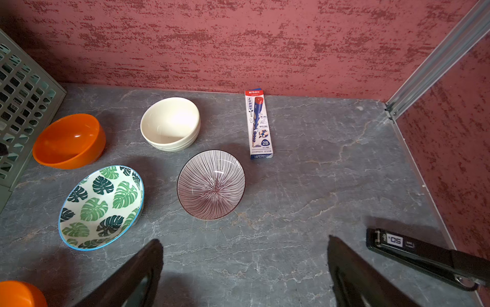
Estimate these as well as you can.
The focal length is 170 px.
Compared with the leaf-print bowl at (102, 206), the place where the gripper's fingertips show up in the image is lower.
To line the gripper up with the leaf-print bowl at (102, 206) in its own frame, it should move 25 cm to the left and 13 cm down.
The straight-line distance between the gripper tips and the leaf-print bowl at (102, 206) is 33 cm.
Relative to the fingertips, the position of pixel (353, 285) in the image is lower.
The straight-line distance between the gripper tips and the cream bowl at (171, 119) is 35 cm.
